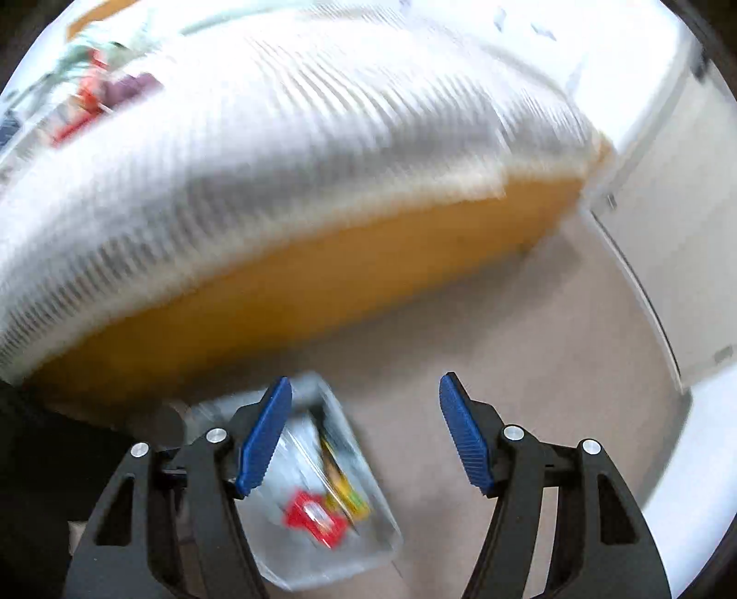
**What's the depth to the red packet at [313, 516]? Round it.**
I'd say 14 inches.

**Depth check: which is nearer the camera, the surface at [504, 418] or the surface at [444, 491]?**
the surface at [444, 491]

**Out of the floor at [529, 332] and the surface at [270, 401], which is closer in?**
That would be the surface at [270, 401].

